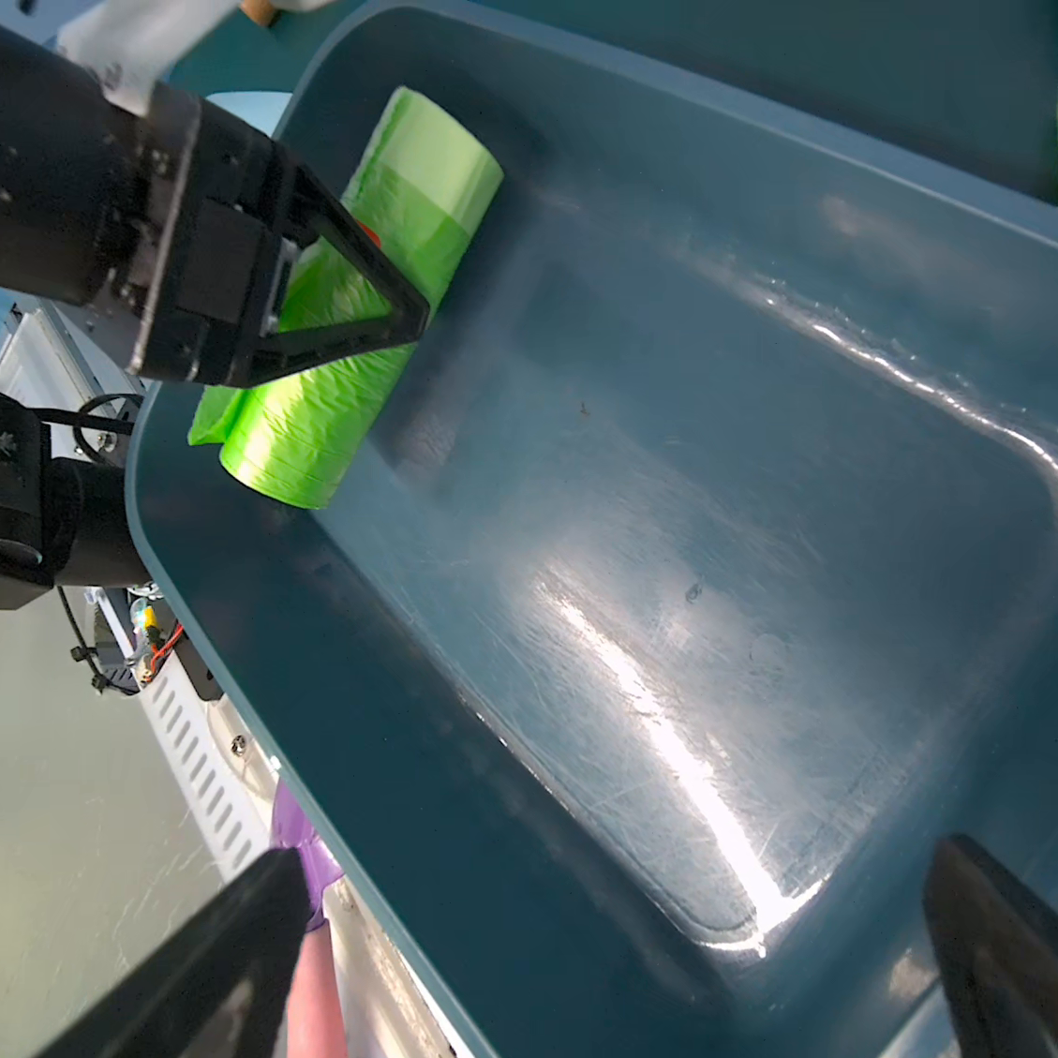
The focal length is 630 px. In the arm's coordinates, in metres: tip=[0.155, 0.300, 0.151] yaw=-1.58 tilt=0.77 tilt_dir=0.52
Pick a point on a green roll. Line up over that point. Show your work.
Green roll: at (292, 427)
Going straight down, the gripper lands at: (777, 767)
Error right in the image ~ -0.154 m
Error up in the image ~ 0.112 m
Image right, in the arm's axes = (cos(yaw), sin(yaw)) = (cos(-1.58), sin(-1.58)) = (-0.009, -1.000)
Image up, in the arm's axes = (-sin(yaw), cos(yaw)) = (1.000, -0.009)
Move = error right * image right + error up * image up = -0.154 * (-0.009, -1.000) + 0.112 * (1.000, -0.009) = (0.113, 0.153) m
New position = tip + move = (0.155, 0.300) + (0.113, 0.153) = (0.268, 0.453) m
Distance to move = sqrt(0.113**2 + 0.153**2) = 0.190 m
Lined up already (within 0.02 m)? 0.190 >= 0.02, so no
